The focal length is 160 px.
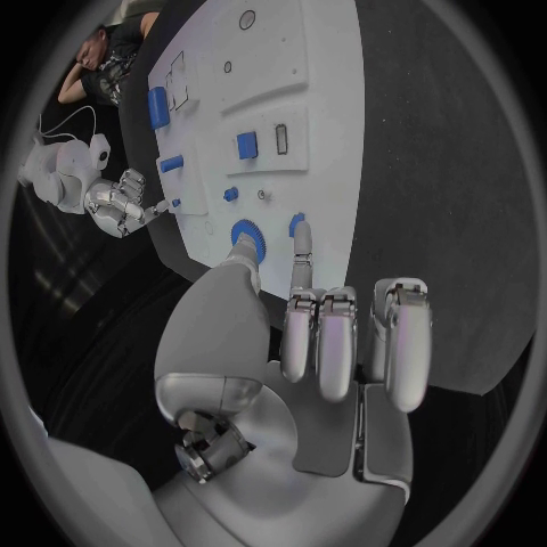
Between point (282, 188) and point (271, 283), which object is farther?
point (271, 283)

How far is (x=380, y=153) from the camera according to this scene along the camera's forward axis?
0.347 feet

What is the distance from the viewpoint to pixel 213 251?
30.3cm

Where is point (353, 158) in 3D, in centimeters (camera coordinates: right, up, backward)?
(7.2, 8.6, -11.7)

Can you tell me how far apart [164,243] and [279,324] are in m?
0.457

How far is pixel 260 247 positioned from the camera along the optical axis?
21.8cm

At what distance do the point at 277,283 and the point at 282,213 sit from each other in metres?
0.097

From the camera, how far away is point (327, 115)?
0.108 meters

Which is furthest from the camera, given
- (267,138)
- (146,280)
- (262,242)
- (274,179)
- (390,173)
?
(146,280)

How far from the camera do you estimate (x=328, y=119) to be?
4.31 inches

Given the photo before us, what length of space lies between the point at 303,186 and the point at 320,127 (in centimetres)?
5.3

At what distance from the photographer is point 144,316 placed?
767 mm

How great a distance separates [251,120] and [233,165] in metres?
0.055

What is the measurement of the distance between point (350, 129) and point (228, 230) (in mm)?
212

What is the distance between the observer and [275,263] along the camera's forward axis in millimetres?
235

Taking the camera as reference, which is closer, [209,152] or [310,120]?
[310,120]

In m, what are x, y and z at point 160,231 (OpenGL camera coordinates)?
(-0.400, 0.119, -0.437)

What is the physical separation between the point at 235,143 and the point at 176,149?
13.8 cm

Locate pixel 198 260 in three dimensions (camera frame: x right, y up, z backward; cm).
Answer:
(-19.1, 2.9, -35.5)

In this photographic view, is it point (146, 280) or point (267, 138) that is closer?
point (267, 138)

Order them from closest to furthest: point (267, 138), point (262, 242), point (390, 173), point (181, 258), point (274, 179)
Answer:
point (390, 173) → point (267, 138) → point (274, 179) → point (262, 242) → point (181, 258)

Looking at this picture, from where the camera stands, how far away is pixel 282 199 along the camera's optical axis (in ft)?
0.582

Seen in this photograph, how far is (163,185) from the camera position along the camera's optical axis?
26.7cm
